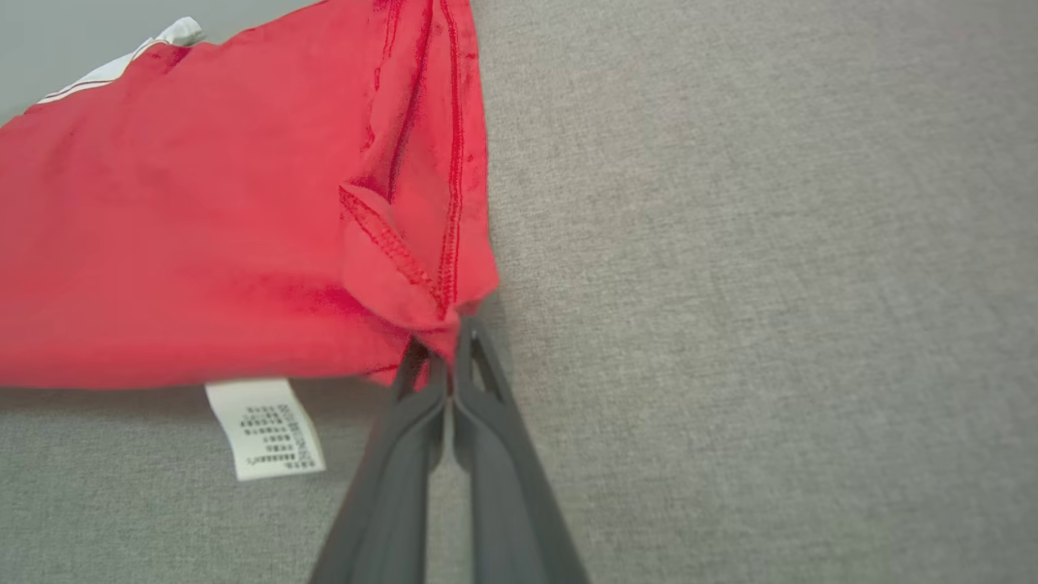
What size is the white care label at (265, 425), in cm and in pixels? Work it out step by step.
True size ≈ 3.0 cm
Edge pixels: (249, 381), (284, 475)
Apparent size = √((284 − 249)² + (475 − 381)²) = 100 px
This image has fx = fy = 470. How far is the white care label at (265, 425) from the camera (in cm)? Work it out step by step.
Depth = focal length × true size ÷ apparent size = 470 × 3.0 ÷ 100 = 14.1 cm
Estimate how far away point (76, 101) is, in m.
0.365
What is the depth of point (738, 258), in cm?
16.0
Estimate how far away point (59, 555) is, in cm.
17.5
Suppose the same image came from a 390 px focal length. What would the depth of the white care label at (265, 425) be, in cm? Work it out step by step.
Depth = focal length × true size ÷ apparent size = 390 × 3.0 ÷ 100 = 11.7 cm
